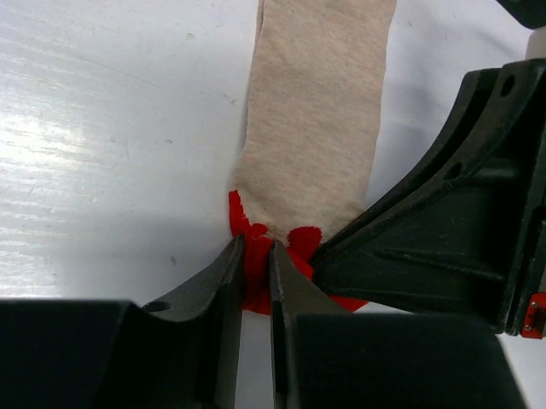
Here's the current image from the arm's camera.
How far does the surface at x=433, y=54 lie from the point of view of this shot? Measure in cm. 22.5
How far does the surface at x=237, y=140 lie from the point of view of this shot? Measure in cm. 15.7
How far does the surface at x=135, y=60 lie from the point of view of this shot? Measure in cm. 13.6
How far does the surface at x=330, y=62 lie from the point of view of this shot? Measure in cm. 17.8
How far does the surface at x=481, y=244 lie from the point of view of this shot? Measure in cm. 12.7
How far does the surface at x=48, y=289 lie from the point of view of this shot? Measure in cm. 12.1
